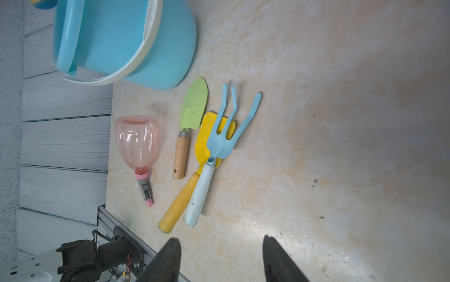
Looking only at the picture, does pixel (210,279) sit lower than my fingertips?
yes
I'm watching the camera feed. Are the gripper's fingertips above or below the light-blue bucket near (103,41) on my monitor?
below
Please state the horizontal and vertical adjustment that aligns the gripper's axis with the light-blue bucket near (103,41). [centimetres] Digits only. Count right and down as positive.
-15, -11
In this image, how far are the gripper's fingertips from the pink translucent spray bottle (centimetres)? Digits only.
30
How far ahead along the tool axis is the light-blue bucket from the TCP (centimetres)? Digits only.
17
